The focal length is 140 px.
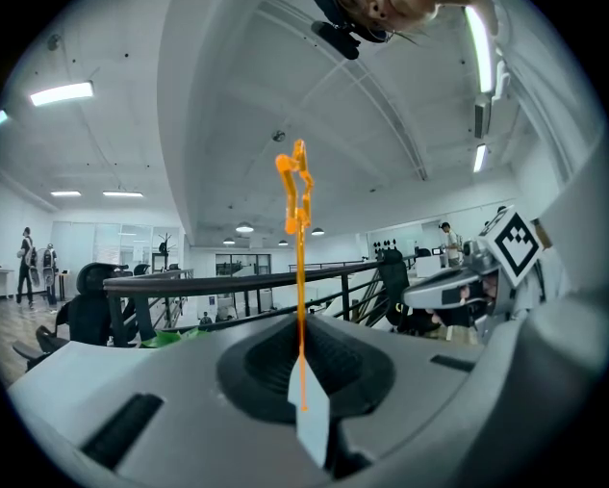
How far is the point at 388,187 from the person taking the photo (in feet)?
15.572

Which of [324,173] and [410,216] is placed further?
[410,216]

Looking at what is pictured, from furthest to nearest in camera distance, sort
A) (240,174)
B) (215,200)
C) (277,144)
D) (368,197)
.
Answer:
1. (368,197)
2. (215,200)
3. (240,174)
4. (277,144)

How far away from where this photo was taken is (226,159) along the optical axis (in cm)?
277.4

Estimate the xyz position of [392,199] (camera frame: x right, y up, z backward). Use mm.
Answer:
(3200, 1615, -4729)

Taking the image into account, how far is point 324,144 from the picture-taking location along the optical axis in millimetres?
2777

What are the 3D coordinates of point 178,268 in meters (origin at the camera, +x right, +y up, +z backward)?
(-3.328, -0.644, -3.091)

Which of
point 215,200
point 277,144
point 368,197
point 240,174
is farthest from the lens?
point 368,197

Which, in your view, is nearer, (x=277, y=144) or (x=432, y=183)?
(x=277, y=144)

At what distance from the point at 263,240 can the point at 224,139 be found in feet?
15.682

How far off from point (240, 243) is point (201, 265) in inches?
73.77

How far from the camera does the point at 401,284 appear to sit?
1.416 metres

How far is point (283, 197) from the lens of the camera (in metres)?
4.930

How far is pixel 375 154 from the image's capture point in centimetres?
309.1

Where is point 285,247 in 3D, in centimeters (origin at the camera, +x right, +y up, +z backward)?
(-90.6, -18.2, -677.2)

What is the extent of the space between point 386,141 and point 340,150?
1.096 meters

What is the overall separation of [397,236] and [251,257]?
6.424 meters

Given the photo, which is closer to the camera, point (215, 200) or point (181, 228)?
point (181, 228)

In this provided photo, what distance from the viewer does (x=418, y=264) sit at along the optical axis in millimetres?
1564

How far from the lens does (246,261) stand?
6.088m

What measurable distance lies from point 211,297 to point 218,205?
3.912m

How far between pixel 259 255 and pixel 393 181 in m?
6.188

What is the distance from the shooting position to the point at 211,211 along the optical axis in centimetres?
493.2
